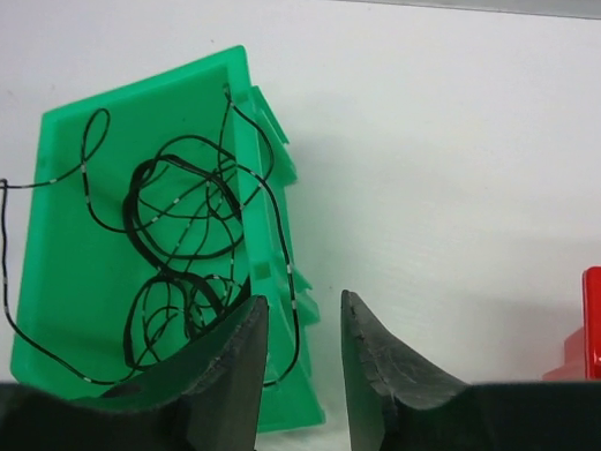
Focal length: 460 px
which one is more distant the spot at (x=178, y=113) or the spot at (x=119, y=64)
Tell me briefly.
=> The spot at (x=119, y=64) is further away.
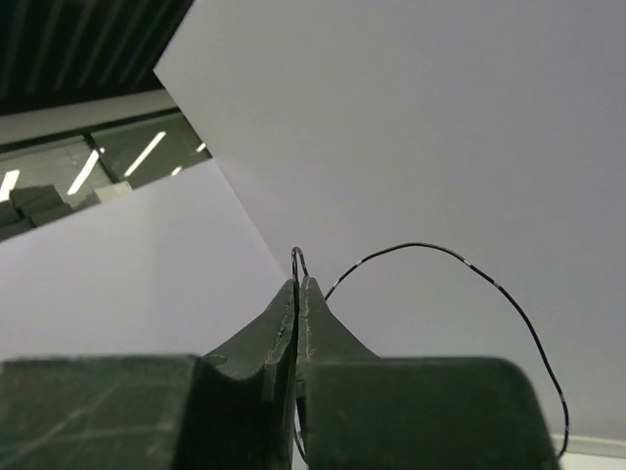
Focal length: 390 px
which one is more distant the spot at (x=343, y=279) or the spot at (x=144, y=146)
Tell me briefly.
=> The spot at (x=144, y=146) is further away.
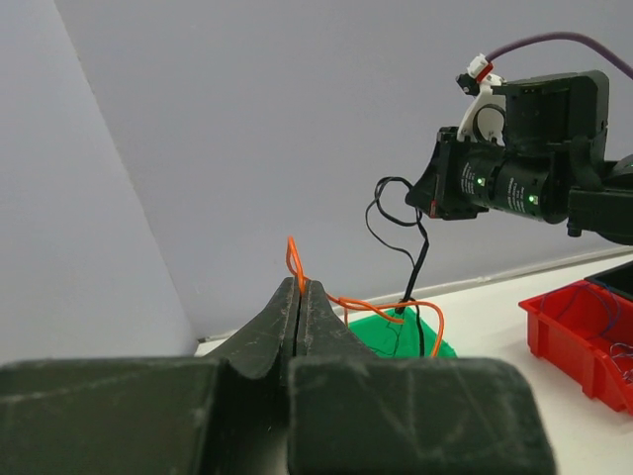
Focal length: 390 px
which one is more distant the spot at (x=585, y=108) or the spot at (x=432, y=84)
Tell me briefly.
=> The spot at (x=432, y=84) is further away.
